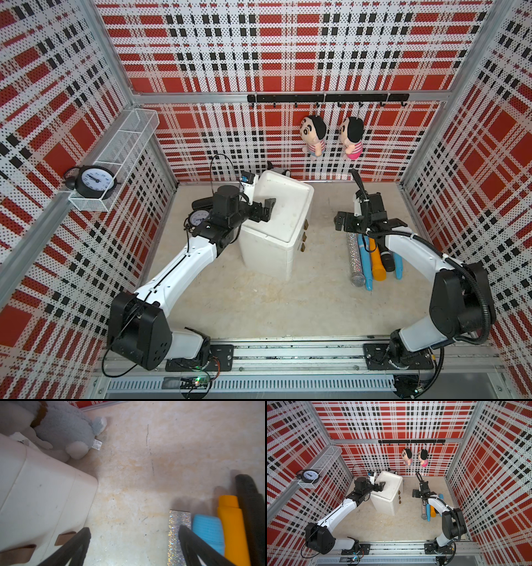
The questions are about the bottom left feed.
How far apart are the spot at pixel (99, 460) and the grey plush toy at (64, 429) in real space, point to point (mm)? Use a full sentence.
Taking depth into account, the spot at pixel (99, 460) and the grey plush toy at (64, 429) are 104mm apart.
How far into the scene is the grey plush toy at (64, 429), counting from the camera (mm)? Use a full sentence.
The grey plush toy at (64, 429) is at a depth of 223mm.
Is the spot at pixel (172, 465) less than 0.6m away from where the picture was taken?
yes
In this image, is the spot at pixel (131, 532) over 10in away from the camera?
no
